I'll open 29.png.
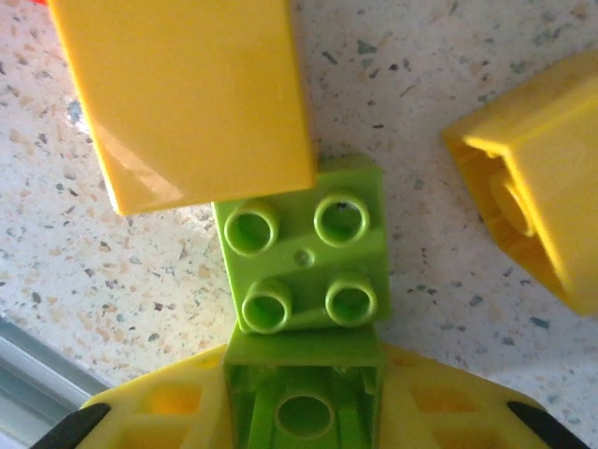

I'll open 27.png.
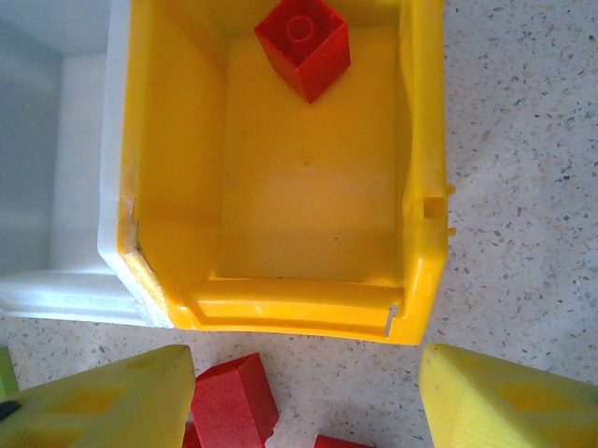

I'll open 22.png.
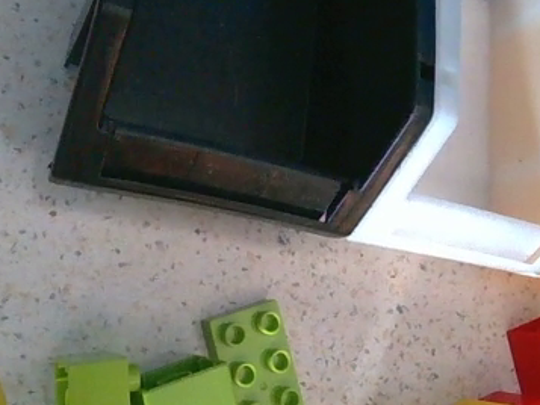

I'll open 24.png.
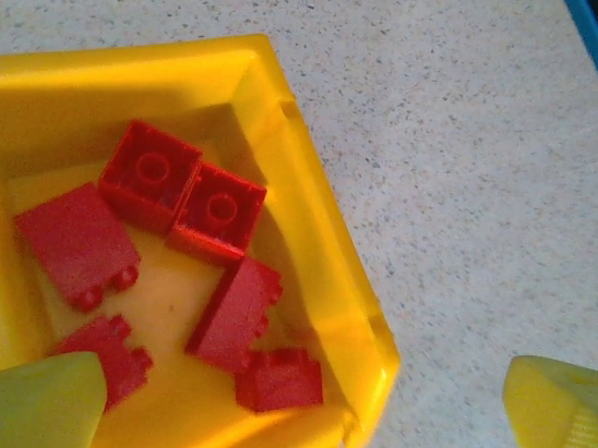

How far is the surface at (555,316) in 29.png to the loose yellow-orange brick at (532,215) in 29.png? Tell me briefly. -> Around 5.5 cm.
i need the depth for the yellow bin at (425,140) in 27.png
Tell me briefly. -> Around 12.3 cm.
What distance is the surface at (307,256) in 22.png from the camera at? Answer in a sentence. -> It's roughly 27.0 cm from the lens.
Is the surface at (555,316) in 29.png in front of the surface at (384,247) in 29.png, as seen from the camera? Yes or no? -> No.
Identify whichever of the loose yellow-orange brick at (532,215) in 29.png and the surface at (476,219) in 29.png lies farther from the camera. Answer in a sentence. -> That would be the surface at (476,219) in 29.png.
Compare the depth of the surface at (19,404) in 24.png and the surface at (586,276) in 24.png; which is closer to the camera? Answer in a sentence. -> It looks like the surface at (19,404) in 24.png is nearer.
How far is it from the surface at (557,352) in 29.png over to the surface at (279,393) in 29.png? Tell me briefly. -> Around 7.4 cm.
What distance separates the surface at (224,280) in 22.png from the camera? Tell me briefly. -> Approximately 24.9 cm.
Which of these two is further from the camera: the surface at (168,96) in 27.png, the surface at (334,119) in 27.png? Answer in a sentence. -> That's the surface at (334,119) in 27.png.
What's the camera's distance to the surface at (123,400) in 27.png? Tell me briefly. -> Roughly 6.4 cm.
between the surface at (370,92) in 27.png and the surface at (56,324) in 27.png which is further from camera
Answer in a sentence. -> The surface at (56,324) in 27.png is more distant.
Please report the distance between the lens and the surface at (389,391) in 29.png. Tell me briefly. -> Close to 6.7 cm.
